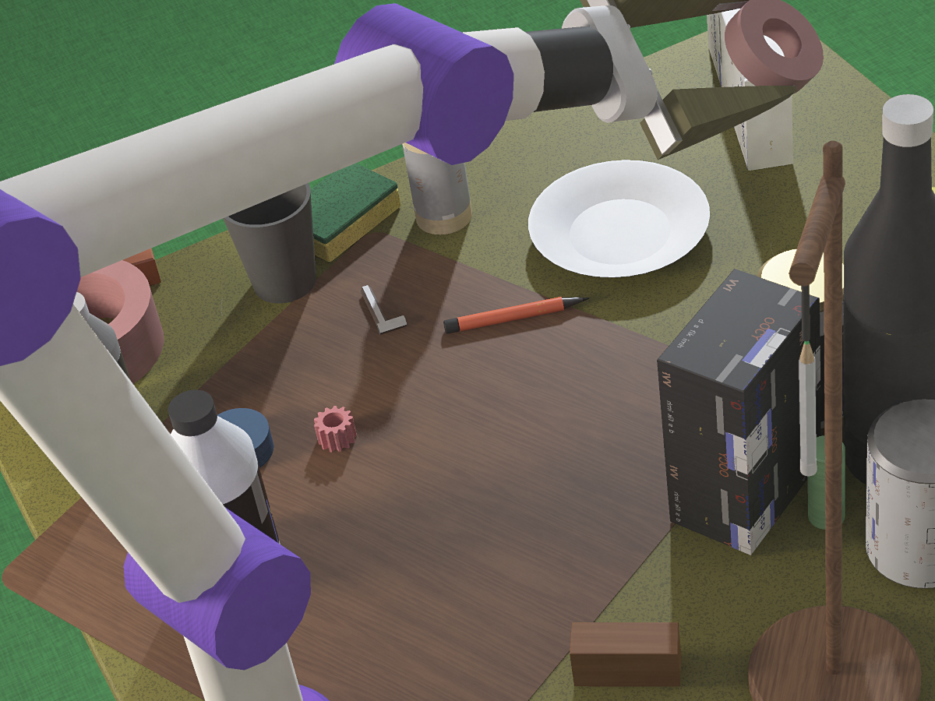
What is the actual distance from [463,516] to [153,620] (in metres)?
0.226

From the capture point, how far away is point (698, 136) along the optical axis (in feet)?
4.409

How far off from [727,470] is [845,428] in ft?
0.397

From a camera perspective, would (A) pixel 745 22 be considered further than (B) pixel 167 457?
Yes

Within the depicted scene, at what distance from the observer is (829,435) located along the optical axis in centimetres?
117.5

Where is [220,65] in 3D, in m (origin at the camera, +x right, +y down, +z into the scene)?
(-0.424, -0.488, 3.589)

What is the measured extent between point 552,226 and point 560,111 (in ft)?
0.548

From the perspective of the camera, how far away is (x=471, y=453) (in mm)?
1520

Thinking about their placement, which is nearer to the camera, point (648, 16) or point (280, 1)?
point (648, 16)

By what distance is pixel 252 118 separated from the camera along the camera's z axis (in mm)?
1094

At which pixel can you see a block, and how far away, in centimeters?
(626, 654), 132.8 centimeters

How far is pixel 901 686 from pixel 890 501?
0.383 feet

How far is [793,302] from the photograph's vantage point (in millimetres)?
1365

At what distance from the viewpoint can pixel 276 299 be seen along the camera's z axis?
5.456 ft

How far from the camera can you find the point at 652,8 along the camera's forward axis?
4.487 ft

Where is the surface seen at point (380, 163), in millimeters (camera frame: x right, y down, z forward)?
(-138, -298, 3336)

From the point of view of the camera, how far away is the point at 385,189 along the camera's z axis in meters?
1.715

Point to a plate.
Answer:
(619,218)

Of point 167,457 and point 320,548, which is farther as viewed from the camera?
point 320,548
